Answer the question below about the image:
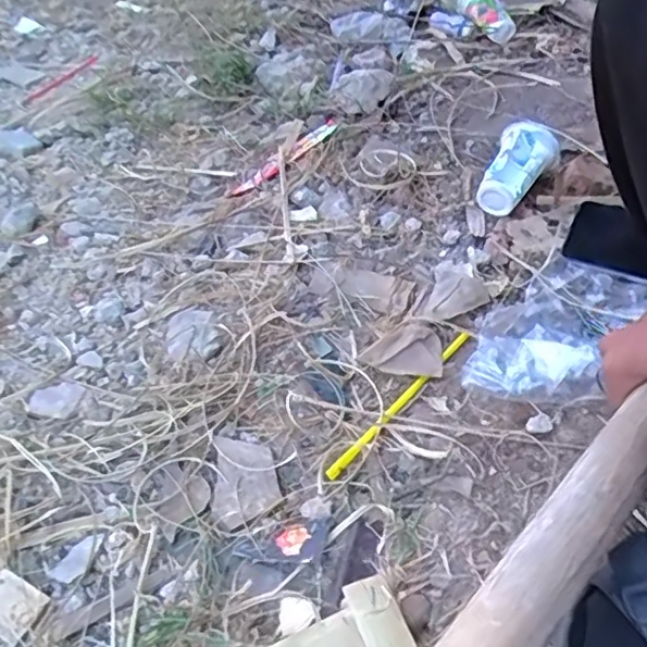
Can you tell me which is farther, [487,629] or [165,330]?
[165,330]

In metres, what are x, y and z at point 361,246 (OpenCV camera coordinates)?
(0.042, -0.085, 0.678)

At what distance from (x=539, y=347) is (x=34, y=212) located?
0.608 metres

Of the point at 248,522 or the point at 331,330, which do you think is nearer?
the point at 248,522

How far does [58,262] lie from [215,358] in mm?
261

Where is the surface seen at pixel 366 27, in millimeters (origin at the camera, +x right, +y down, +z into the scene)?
(77, -521, 1082)

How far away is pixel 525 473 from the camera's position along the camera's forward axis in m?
0.465

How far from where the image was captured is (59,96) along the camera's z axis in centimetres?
104.9

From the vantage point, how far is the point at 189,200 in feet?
2.522

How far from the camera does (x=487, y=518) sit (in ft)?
1.432

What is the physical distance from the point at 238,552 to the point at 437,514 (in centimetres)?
14.5

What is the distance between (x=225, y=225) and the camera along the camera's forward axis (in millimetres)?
719

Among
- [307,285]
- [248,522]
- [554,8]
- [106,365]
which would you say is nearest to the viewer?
[248,522]

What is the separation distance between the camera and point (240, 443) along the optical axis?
502 millimetres

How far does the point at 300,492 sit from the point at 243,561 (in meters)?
0.067

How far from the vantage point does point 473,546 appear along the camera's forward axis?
42.0 cm

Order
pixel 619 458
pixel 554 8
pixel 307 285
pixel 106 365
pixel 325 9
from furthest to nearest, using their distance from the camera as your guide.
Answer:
1. pixel 325 9
2. pixel 554 8
3. pixel 307 285
4. pixel 106 365
5. pixel 619 458

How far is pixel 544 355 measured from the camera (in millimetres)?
523

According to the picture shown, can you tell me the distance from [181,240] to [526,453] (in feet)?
1.446

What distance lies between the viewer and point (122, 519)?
1.491 feet

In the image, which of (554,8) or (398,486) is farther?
(554,8)

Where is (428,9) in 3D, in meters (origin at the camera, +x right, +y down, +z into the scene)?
(0.188, -0.561, 1.098)

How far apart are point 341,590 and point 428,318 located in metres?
0.270
